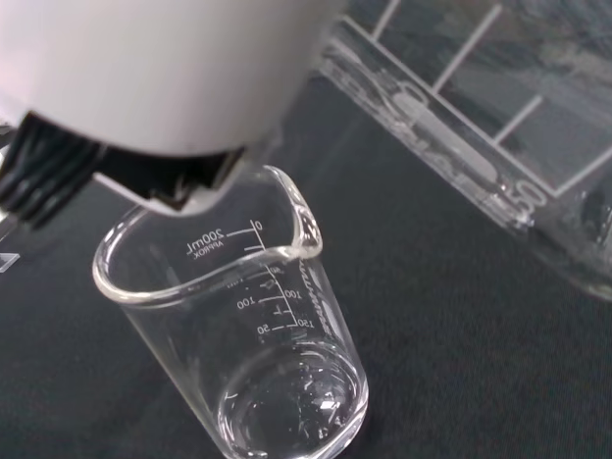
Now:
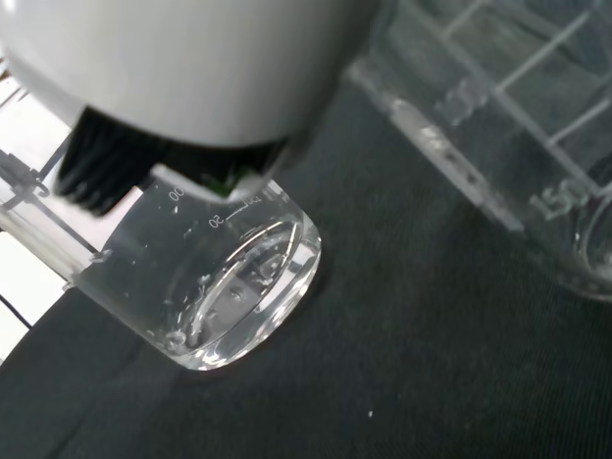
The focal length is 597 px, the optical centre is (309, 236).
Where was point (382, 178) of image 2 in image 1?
[413, 337]
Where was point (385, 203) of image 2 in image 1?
[424, 368]
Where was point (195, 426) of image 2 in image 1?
out of view
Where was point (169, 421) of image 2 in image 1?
out of view
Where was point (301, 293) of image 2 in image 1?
[355, 432]
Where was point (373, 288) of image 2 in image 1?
[432, 457]
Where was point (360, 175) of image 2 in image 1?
[387, 319]
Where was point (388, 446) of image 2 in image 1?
out of view
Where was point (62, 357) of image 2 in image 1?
[9, 375]
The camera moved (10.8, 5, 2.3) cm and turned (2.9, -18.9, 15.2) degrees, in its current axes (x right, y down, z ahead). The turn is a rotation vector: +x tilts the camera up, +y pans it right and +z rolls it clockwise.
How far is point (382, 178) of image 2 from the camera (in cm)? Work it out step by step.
Same point in image 1: (413, 337)
Lens distortion: small
With the camera's turn undone = (413, 337) rotated by (-2.9, 18.9, -15.2) degrees = (669, 320)
Parallax in x = 669 - 382 = 287 px
Pixels from centre = 669 - 309 = 360 px
Depth = (focal length × move right - pixels from centre × move ahead) / parallax = (597 × 10.8 - 360 × 2.3) / 287 = (6447.6 - 828) / 287 = 5619.6 / 287 = 19.6 cm
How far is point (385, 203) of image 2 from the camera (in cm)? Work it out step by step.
Same point in image 1: (424, 368)
Lens distortion: small
With the camera's turn undone = (424, 368) rotated by (-2.9, 18.9, -15.2) degrees = (694, 352)
Parallax in x = 694 - 385 = 309 px
Pixels from centre = 694 - 309 = 385 px
Depth = (focal length × move right - pixels from centre × move ahead) / parallax = (597 × 10.8 - 385 × 2.3) / 309 = (6447.6 - 885.5) / 309 = 5562.1 / 309 = 18.0 cm
